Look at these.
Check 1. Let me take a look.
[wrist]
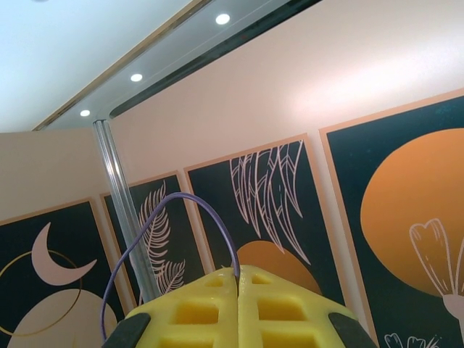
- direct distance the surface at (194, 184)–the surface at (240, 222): 0.150 m
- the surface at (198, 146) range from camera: 0.669 m
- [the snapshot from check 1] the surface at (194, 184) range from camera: 0.702 m
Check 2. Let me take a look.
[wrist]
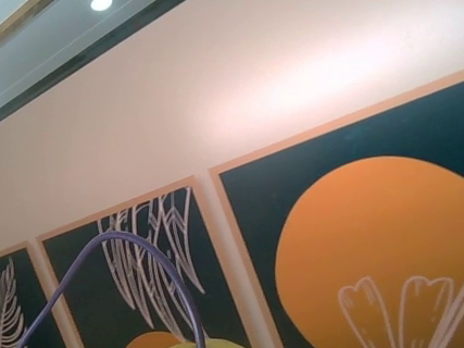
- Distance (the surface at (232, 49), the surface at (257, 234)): 0.221 m
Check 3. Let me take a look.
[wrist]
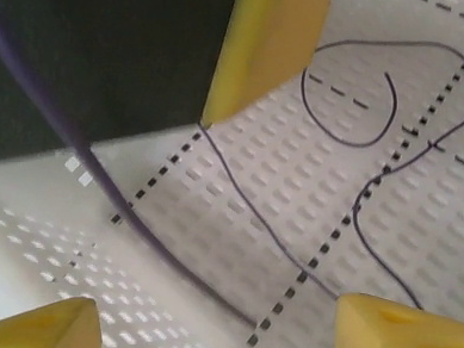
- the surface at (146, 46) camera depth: 0.060 m
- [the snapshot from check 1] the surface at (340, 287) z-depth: 0.537 m
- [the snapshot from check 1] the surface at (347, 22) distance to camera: 0.440 m
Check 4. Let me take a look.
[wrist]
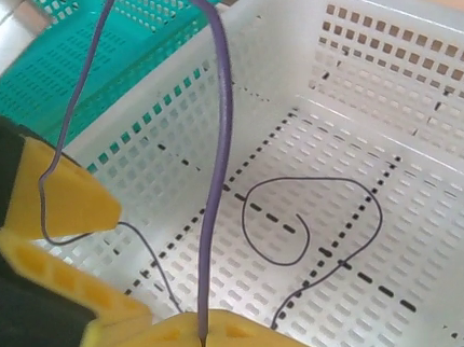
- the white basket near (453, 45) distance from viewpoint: 0.304 m
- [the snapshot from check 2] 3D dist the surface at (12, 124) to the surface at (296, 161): 0.463 m
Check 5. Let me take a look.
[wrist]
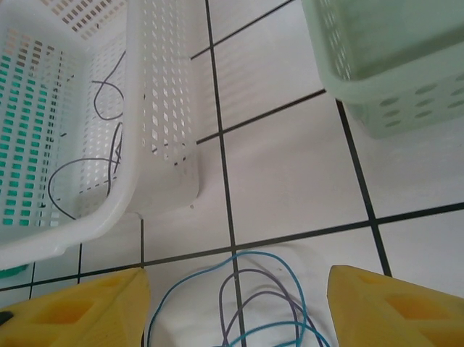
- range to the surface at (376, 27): 0.199 m
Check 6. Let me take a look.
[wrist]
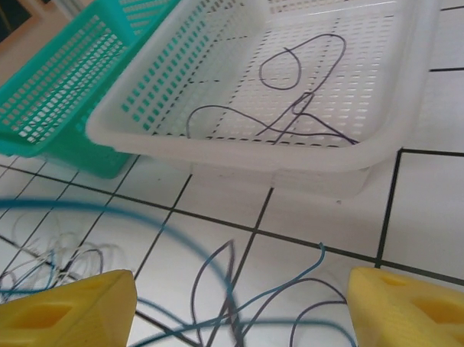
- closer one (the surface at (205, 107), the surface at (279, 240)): the surface at (279, 240)
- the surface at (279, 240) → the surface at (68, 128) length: 0.231 m
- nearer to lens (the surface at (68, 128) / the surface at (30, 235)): the surface at (68, 128)
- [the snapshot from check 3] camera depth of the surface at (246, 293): 0.237 m
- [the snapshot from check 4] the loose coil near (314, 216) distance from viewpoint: 0.336 m
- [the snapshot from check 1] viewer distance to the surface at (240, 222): 0.643 m
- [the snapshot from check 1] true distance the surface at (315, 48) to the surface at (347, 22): 0.059 m
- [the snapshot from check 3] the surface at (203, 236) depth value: 0.252 m
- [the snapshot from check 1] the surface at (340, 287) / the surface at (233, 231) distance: 0.253 m
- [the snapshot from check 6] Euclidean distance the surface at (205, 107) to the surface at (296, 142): 0.130 m
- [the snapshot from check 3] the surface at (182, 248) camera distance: 0.250 m
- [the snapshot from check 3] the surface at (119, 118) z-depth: 0.064 m
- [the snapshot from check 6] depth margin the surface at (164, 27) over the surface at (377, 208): 0.102 m
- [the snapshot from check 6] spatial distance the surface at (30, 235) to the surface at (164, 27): 0.312 m
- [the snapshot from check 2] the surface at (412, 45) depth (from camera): 0.440 m
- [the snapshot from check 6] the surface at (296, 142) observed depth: 0.298 m
